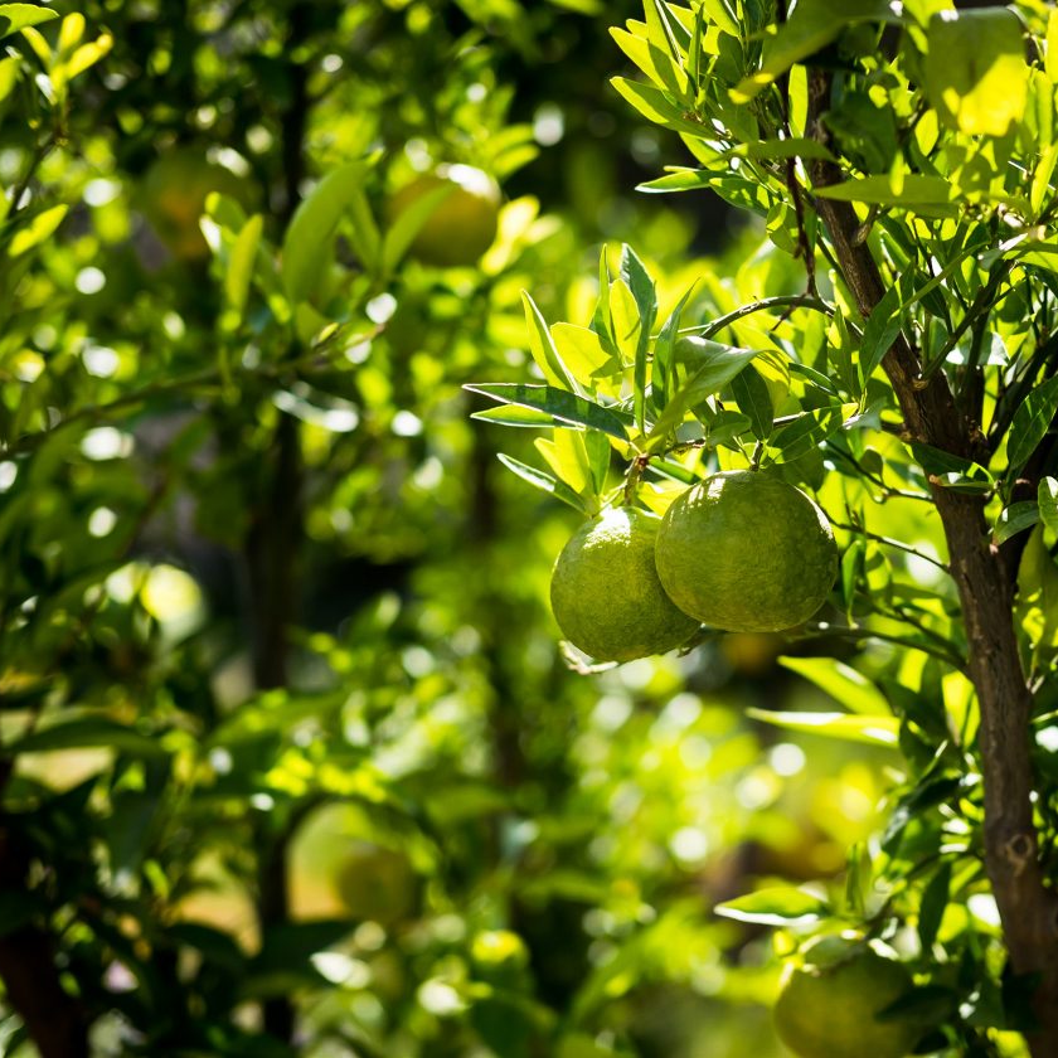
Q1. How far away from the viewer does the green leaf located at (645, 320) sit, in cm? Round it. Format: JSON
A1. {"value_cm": 73}

